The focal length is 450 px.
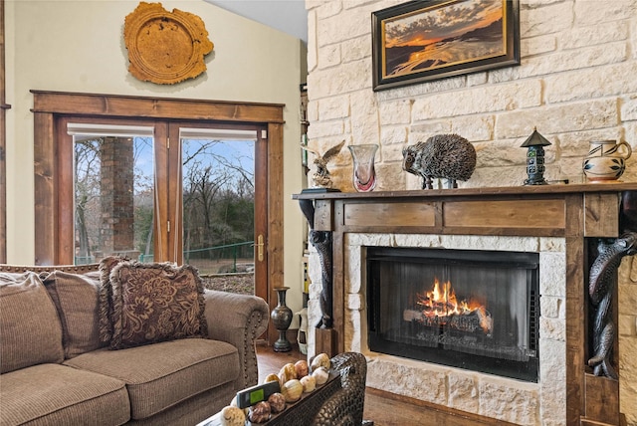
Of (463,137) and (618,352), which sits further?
(463,137)

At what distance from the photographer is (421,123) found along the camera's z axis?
2.85 metres

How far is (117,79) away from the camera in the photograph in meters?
3.83

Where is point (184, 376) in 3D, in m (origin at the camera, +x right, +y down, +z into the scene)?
(-0.62, 0.76, 2.10)

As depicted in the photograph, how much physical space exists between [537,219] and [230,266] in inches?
110

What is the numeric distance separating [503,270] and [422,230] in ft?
1.62

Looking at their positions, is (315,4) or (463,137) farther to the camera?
(315,4)

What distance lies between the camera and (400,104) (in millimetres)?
2922

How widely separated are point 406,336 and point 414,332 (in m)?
0.06

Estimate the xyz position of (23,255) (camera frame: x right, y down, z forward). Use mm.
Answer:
(-2359, 338, 3607)

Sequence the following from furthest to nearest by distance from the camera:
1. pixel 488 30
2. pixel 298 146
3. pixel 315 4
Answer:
pixel 298 146, pixel 315 4, pixel 488 30

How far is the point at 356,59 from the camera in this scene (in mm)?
3086

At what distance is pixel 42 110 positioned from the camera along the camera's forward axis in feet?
12.0

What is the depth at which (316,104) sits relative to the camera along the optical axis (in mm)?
3266

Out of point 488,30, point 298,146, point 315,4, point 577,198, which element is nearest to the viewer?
point 577,198

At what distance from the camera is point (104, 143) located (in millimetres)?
3922

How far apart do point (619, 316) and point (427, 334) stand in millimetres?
1020

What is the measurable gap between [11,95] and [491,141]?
363cm

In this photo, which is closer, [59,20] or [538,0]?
[538,0]

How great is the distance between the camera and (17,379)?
1811 millimetres

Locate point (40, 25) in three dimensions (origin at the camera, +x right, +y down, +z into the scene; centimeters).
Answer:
(-226, -152, 366)

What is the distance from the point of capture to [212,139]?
4.16 m

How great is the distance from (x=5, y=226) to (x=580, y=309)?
398cm
